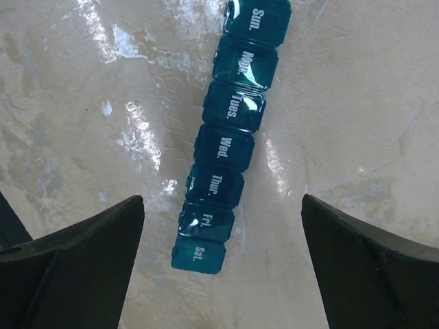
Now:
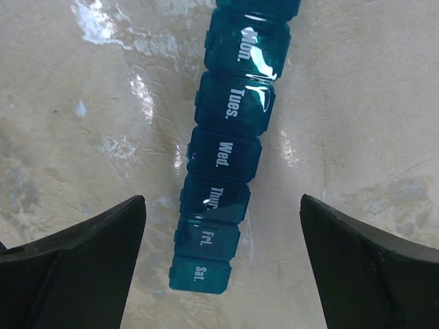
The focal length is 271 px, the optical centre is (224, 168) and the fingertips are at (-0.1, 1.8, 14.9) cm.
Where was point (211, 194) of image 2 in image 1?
[212, 181]
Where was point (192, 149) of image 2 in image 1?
[199, 142]
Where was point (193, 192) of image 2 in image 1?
[197, 178]
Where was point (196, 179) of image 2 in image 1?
[200, 168]
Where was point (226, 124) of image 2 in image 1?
[226, 123]
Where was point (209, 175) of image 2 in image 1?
[211, 164]
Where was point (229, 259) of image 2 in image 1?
[224, 240]
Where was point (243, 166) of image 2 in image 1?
[239, 158]
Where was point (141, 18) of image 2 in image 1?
[164, 40]
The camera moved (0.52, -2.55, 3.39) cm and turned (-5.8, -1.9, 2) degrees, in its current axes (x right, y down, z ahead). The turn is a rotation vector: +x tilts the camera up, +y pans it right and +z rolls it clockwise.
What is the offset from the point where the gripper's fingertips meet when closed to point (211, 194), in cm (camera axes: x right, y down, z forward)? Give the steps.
In image 1: (212, 181)
Lens distortion: small
Without the rotation = (212, 181) rotated by (5.8, 1.9, -2) degrees = (221, 154)
Parallax in y = 154 - 194 = -40 px
Pixels from centre = 154 - 168 = -14 px
Depth = (focal length * move down - pixels from centre * move ahead) / parallax = (271 * (-2.55) - (-14) * 3.39) / (-40) = (-691.05 - (-47.46)) / (-40) = -643.59 / (-40) = 16.1 cm
Right of the camera = (x - centre x) * depth / focal length = (211 - 224) * 16.1 / 271 = -0.8 cm
Down from the camera = (y - centre y) * depth / focal length = (194 - 168) * 16.1 / 271 = 1.5 cm
Offset = (right, down, depth) - fingertips = (-0.8, 1.5, 16.1) - (-0.1, 1.8, 14.9) = (-0.7, -0.3, 1.2) cm
If I closed now, would that point be between the fingertips? maybe
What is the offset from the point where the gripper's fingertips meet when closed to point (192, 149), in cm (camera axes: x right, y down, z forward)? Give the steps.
In image 1: (199, 142)
Lens distortion: small
Without the rotation = (199, 142) rotated by (5.8, 1.9, -2) degrees = (206, 115)
Parallax in y = 115 - 149 = -34 px
Pixels from centre = 115 - 168 = -53 px
Depth = (focal length * move down - pixels from centre * move ahead) / parallax = (271 * (-2.55) - (-53) * 3.39) / (-34) = (-691.05 - (-179.67)) / (-34) = -511.38 / (-34) = 15.0 cm
Right of the camera = (x - centre x) * depth / focal length = (192 - 224) * 15.0 / 271 = -1.8 cm
Down from the camera = (y - centre y) * depth / focal length = (149 - 168) * 15.0 / 271 = -1.1 cm
Offset = (right, down, depth) - fingertips = (-1.8, -1.1, 15.0) - (-0.1, 1.8, 14.9) = (-1.7, -2.9, 0.1) cm
If I closed now, would that point be between the fingertips? no
